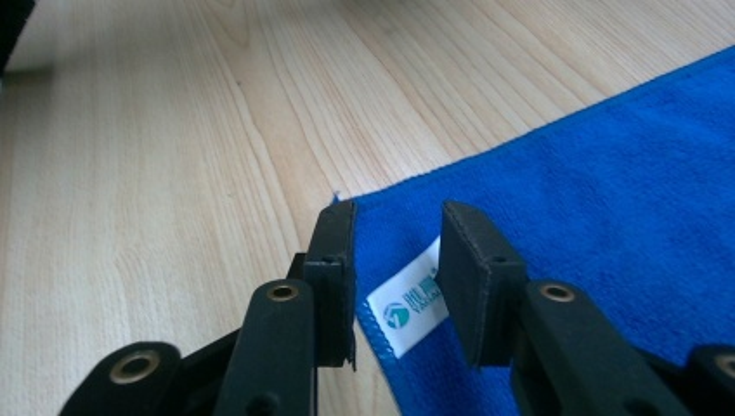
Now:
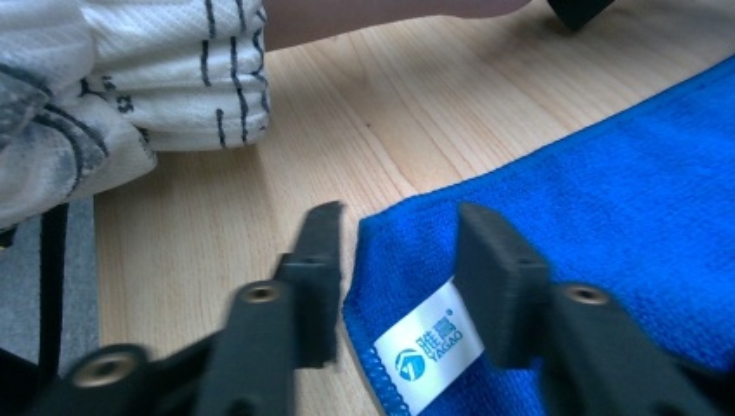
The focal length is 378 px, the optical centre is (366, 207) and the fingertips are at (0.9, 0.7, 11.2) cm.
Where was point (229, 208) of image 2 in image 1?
[108, 146]
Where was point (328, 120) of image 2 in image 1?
[206, 76]
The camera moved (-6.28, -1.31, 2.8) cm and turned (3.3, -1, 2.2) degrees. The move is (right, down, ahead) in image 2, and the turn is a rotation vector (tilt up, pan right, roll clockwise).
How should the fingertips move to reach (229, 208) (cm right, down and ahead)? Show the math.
Match in image 1: (108, 146)
Lens distortion: small
With the camera's turn undone = (108, 146) rotated by (-3.3, 1, -2.2) degrees = (118, 178)
Disparity in x = 118 - 229 = -111 px
Pixels from centre = 118 - 366 = -248 px
Depth = (focal length * move right - pixels from centre * move ahead) / disparity = (378 * (-6.28) - (-248) * 2.8) / (-111) = (-2373.84 - (-694.4)) / (-111) = -1679.44 / (-111) = 15.1 cm
Right of the camera = (x - centre x) * depth / focal length = (229 - 366) * 15.1 / 378 = -5.5 cm
Down from the camera = (y - centre y) * depth / focal length = (208 - 207) * 15.1 / 378 = 0.0 cm
Offset = (right, down, depth) - fingertips = (-5.5, 0.0, 15.1) - (0.9, 0.7, 11.2) = (-6.4, -0.7, 3.9) cm
Between the fingers? no
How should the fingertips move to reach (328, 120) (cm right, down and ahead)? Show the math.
Match in image 1: (206, 76)
Lens distortion: small
With the camera's turn undone = (206, 76) rotated by (-3.3, 1, -2.2) degrees = (212, 107)
Disparity in x = 212 - 328 = -116 px
Pixels from centre = 212 - 366 = -154 px
Depth = (focal length * move right - pixels from centre * move ahead) / disparity = (378 * (-6.28) - (-154) * 2.8) / (-116) = (-2373.84 - (-431.2)) / (-116) = -1942.64 / (-116) = 16.7 cm
Right of the camera = (x - centre x) * depth / focal length = (328 - 366) * 16.7 / 378 = -1.7 cm
Down from the camera = (y - centre y) * depth / focal length = (120 - 207) * 16.7 / 378 = -3.8 cm
Offset = (right, down, depth) - fingertips = (-1.7, -3.8, 16.7) - (0.9, 0.7, 11.2) = (-2.6, -4.5, 5.5) cm
Between the fingers? no
